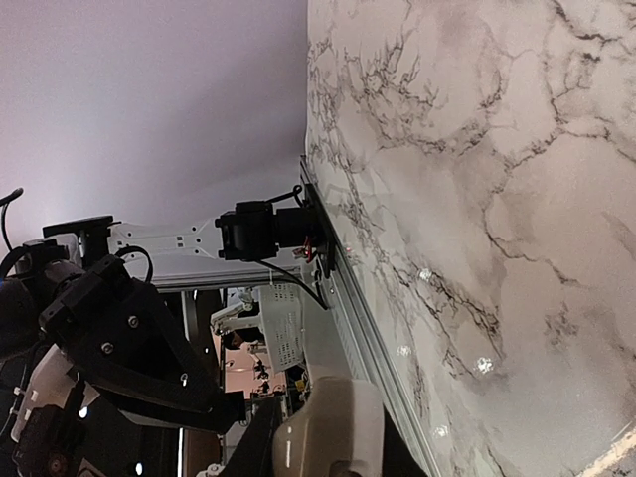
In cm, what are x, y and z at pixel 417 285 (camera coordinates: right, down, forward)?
(7.0, 3.2, 21.3)

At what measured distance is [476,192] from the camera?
14.3 centimetres

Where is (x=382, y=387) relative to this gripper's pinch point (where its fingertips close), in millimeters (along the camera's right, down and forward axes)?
(64, 88, 196)

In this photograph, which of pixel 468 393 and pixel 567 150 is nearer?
pixel 567 150

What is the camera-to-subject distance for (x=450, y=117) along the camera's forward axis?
0.156 m

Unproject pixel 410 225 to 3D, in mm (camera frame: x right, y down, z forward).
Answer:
(66, -7, 217)

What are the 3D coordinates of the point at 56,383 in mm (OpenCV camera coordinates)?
(-151, 87, 152)

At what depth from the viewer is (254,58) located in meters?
0.580

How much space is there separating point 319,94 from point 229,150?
0.274 meters

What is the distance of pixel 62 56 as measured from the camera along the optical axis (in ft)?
1.616

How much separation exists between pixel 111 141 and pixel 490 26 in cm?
70.7

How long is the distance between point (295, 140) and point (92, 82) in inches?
17.33

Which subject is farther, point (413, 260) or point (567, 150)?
point (413, 260)

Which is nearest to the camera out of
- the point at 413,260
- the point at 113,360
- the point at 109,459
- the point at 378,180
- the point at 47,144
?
the point at 113,360

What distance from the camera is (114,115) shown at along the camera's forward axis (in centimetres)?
58.5

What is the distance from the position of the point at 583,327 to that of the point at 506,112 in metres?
0.085

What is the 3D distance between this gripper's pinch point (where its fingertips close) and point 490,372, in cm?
9.2

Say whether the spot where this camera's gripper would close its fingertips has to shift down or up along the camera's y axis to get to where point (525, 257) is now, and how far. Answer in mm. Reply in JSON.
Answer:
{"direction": "up", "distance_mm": 43}

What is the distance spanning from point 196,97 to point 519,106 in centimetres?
61.9

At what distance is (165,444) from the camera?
10.022ft

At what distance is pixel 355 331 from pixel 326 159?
0.229 metres

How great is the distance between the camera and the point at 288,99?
2.081ft

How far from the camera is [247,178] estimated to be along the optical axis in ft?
2.342

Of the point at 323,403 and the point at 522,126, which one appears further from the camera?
the point at 522,126

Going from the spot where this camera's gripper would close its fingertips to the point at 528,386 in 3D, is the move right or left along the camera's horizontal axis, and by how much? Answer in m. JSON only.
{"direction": "right", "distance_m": 0.085}

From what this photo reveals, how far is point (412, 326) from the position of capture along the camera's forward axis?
222 millimetres

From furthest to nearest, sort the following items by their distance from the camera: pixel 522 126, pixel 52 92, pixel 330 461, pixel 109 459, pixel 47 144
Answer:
1. pixel 109 459
2. pixel 47 144
3. pixel 52 92
4. pixel 522 126
5. pixel 330 461
